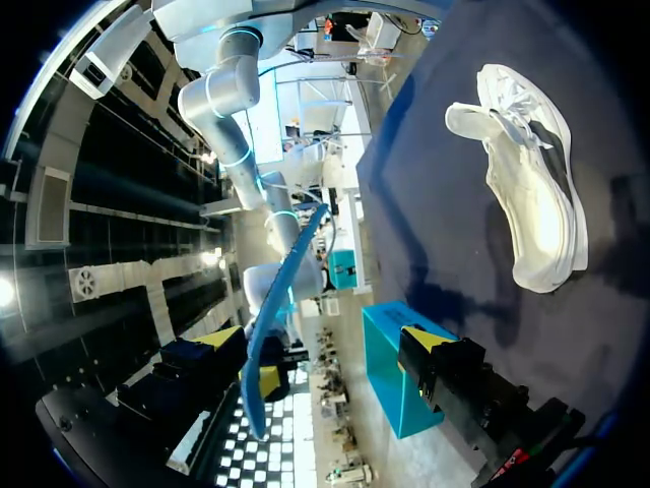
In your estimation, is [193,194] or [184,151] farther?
[193,194]

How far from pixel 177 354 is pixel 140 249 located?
18.074 feet

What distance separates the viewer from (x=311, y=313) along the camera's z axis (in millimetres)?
7586

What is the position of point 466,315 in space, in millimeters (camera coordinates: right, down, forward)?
(296, 137, 356)

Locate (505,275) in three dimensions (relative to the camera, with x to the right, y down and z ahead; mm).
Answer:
(293, 41, 251)

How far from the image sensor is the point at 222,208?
6300 millimetres

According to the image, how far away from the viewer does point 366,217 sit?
3.328 ft

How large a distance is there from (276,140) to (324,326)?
7083 mm

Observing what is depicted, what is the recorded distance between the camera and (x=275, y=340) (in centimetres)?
29.9

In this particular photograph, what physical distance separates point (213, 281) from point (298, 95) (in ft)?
21.484

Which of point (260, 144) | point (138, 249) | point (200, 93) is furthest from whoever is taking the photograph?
point (138, 249)

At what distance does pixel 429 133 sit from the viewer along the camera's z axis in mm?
397

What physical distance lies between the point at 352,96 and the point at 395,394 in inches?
131.33

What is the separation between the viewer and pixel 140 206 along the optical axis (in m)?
3.554

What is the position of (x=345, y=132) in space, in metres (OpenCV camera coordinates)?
(0.383, -1.957, 3.230)

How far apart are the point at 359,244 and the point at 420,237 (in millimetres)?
1005

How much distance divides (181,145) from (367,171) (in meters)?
6.184

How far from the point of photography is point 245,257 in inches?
290.77

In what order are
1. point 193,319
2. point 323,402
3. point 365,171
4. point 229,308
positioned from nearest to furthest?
point 365,171, point 193,319, point 323,402, point 229,308

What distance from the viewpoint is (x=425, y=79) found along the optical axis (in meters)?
0.333

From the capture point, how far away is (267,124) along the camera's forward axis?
174.1cm

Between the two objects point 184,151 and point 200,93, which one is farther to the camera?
point 184,151
